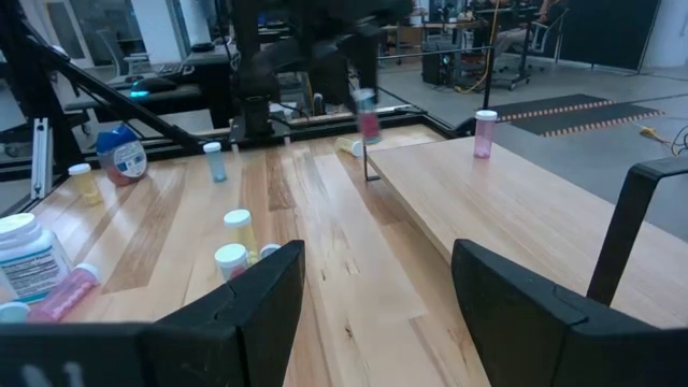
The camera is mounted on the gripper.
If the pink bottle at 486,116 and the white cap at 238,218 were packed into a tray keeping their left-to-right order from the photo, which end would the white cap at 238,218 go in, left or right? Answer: Left
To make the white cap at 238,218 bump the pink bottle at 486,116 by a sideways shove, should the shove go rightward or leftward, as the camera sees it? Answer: Rightward
